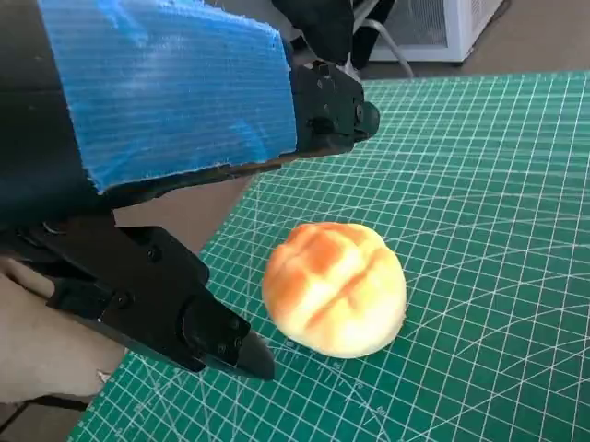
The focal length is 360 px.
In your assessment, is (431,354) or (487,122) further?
(487,122)

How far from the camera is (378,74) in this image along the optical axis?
5.658ft

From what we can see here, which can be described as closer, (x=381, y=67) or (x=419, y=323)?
(x=419, y=323)

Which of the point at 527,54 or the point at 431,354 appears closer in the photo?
the point at 431,354

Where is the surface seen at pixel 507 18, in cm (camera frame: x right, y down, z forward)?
(95.6, -91.7, 160.1)

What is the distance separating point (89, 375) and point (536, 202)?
2.365 feet

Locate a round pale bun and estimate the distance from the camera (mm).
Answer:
[334,288], 174 mm

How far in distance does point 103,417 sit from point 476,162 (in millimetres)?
295

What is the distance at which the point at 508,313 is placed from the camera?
7.02 inches

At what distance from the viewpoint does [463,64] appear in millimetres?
1521

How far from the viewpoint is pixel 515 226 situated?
0.206 metres

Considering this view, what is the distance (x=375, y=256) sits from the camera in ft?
0.603

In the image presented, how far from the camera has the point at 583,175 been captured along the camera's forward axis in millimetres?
210

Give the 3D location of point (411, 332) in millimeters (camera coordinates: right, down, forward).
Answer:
(62, 58, 190)

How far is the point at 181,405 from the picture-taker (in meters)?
0.212

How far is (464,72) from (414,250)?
1558 mm

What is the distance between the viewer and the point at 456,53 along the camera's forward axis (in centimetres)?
152.6

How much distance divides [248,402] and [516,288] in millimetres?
155
